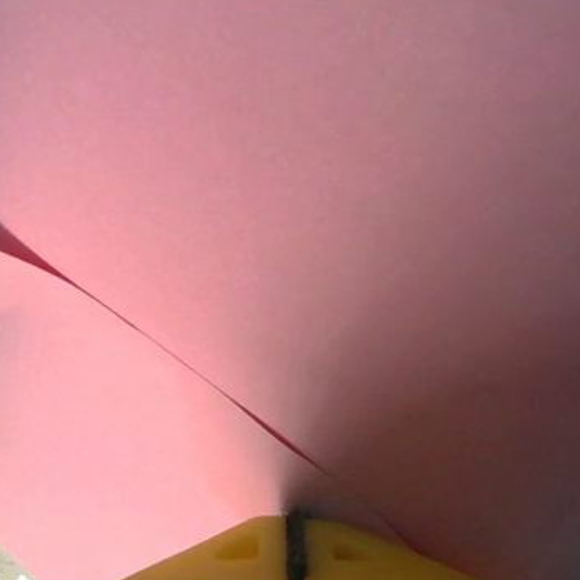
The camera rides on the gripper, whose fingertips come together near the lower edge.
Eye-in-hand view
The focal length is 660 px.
> tool tip to the pink sheet located at [452, 179], in tool frame
Options: 1.4 centimetres right, 5.6 centimetres down, 0.9 centimetres back | 1.4 centimetres right, 5.6 centimetres up, 0.9 centimetres back
1.4 centimetres right, 5.6 centimetres up, 0.9 centimetres back
> How far should I advance the hand so its fingertips are level with the pink paper located at [100, 460]?
2.1 centimetres
> How far is the pink paper located at [100, 460] displaced sideways from the gripper fingers?
Options: 3.4 centimetres left | 3.4 centimetres right
3.4 centimetres left
